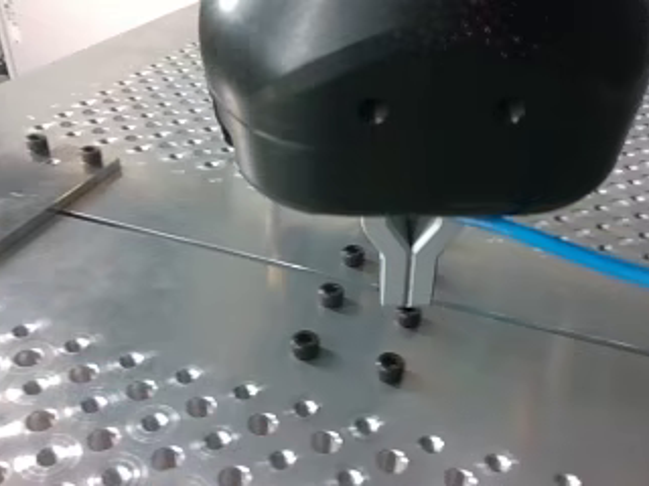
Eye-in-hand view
<question>Is it the case that the desk at (x=177, y=304) lies farther from the camera than pixel (x=242, y=395)? Write 1 for yes and 0 for no.</question>
<answer>1</answer>
<question>Is it the case that pixel (x=394, y=136) lies farther from the camera than pixel (x=47, y=428)? Write 1 for yes and 0 for no.</question>
<answer>0</answer>
<question>Is it the case that pixel (x=357, y=448) lies farther from the camera than pixel (x=67, y=92)? Write 1 for yes and 0 for no.</question>
<answer>0</answer>
<question>Is it the case that pixel (x=9, y=365) lies farther from the camera than pixel (x=173, y=199)? Write 1 for yes and 0 for no.</question>
<answer>0</answer>
